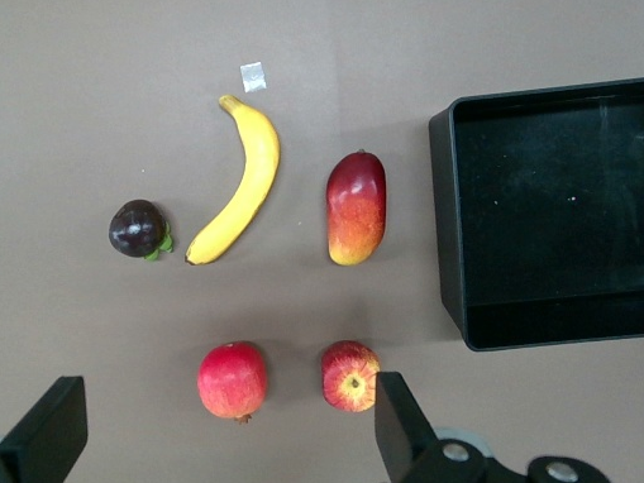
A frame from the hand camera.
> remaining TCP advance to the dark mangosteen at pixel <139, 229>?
34.9 cm
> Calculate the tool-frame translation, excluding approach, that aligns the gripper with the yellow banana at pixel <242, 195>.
Left 1.4 cm; up 3.5 cm
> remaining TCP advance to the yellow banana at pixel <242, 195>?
37.0 cm
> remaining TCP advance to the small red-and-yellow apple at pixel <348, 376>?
33.8 cm
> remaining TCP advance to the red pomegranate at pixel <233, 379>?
33.3 cm
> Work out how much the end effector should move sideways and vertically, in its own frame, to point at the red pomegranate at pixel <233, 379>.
Left 2.3 cm; down 15.5 cm
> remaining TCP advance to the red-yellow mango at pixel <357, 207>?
33.8 cm
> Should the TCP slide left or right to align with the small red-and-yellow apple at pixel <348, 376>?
Right
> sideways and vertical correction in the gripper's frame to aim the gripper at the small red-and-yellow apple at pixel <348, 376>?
Right 9.8 cm; down 15.3 cm
